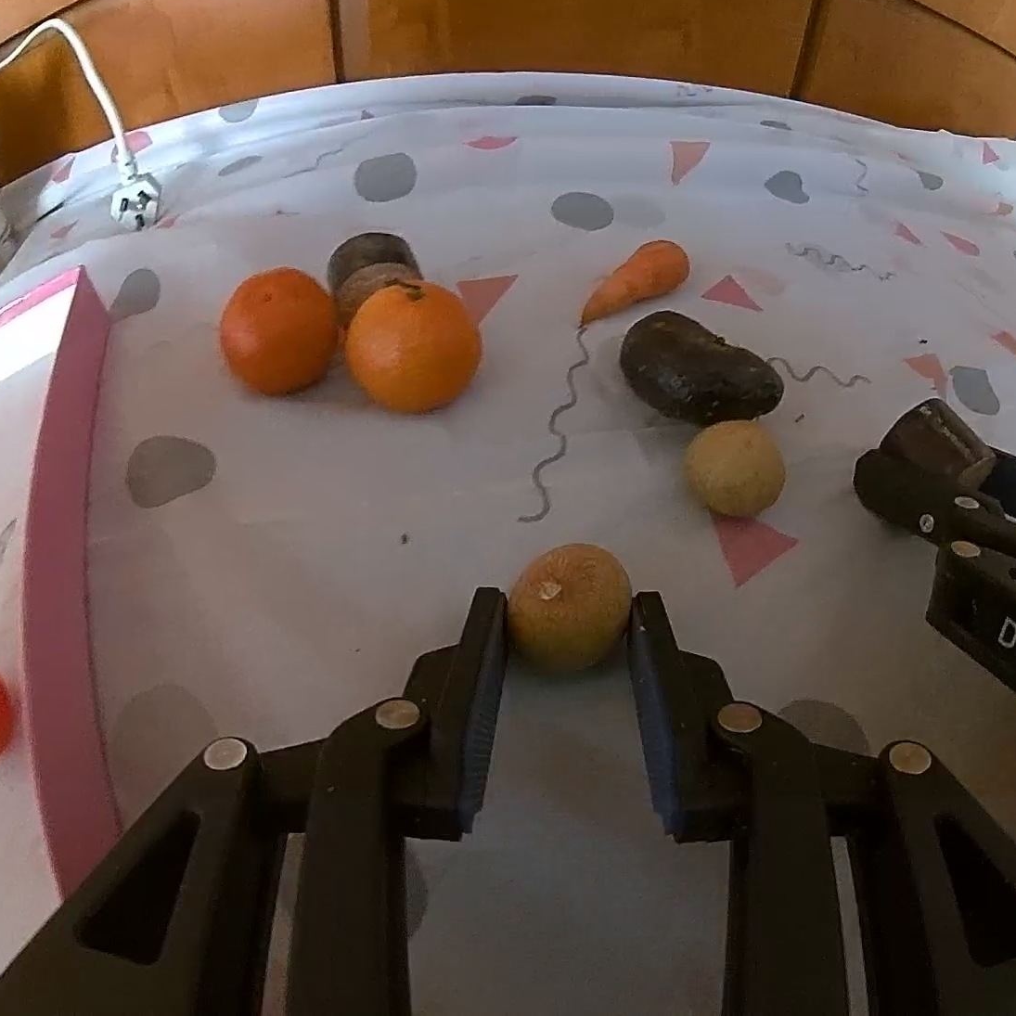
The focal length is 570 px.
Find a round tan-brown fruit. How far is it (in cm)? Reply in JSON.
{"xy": [571, 598], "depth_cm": 10.9}
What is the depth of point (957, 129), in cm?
44.2
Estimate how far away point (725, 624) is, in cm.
13.0
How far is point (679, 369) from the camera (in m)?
0.155
